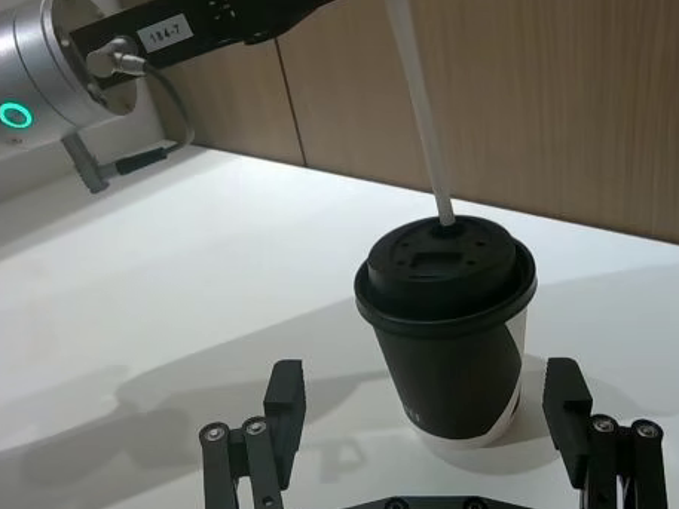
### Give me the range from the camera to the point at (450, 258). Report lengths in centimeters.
approx. 27.7 centimeters

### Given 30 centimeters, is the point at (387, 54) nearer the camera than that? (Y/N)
N

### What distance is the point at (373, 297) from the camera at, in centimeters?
approx. 27.9 centimeters

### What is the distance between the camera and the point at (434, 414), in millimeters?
approx. 288 millimeters

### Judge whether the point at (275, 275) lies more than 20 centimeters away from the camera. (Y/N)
Y

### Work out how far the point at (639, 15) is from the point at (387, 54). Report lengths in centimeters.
approx. 24.1 centimeters

